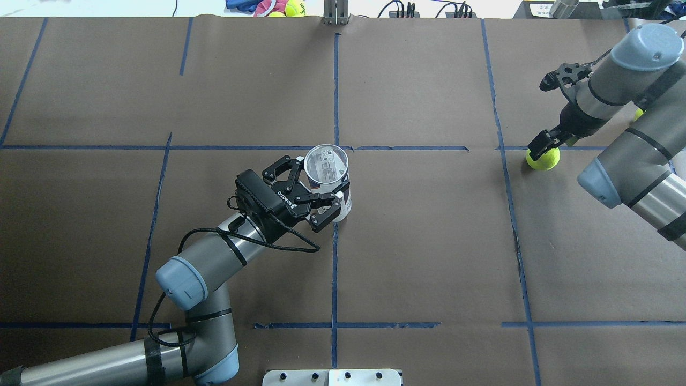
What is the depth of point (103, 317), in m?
0.75
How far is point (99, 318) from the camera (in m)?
0.75
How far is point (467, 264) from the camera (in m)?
0.80
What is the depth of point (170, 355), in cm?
57.3
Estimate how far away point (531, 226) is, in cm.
83.0
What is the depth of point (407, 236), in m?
0.82
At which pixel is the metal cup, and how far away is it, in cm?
(561, 9), 107.2 cm
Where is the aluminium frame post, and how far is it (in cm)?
(335, 11), 99.1 cm
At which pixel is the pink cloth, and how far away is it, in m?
(280, 5), 1.154 m
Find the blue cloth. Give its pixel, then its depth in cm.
(244, 6), 117.7 cm
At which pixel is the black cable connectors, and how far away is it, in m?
(463, 10), 1.124 m
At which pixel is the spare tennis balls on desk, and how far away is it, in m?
(293, 8), 1.112 m
